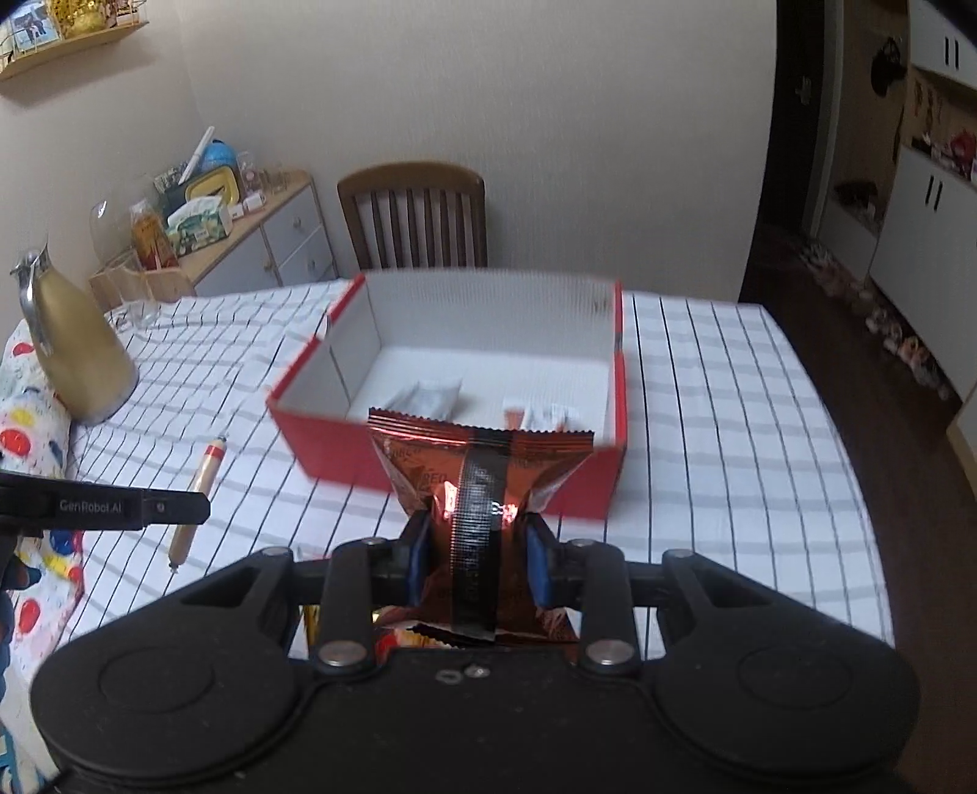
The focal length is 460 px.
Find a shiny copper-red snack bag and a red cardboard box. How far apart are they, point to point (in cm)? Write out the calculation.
Shiny copper-red snack bag: pixel (480, 478), depth ≈ 13.4 cm
Red cardboard box: pixel (527, 337), depth ≈ 49.9 cm
Offset in the image plane ≈ 11.9 cm
Depth offset = 49.9 - 13.4 = 36.5 cm
Distance = sqrt(offset in the image plane^2 + depth offset^2) = sqrt(11.9^2 + 36.5^2) = 38.4 cm
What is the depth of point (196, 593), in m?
0.07
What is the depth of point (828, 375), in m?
1.50
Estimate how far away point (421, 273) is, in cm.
47.0
